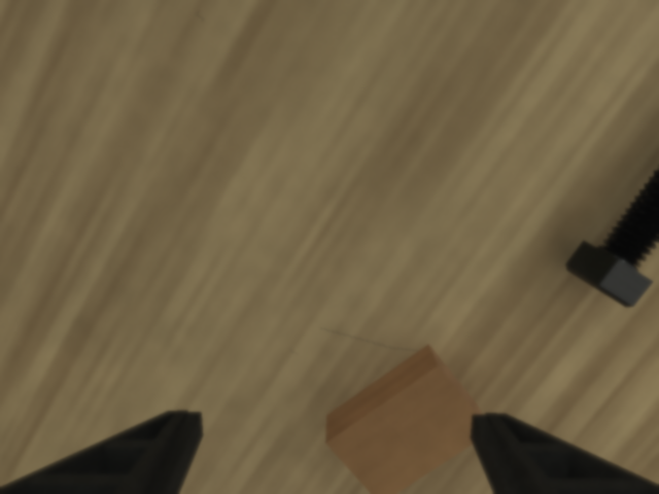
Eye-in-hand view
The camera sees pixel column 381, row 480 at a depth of 4 inches.
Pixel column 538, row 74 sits 3 inches from the camera.
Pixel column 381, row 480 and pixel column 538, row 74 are 3 inches apart.
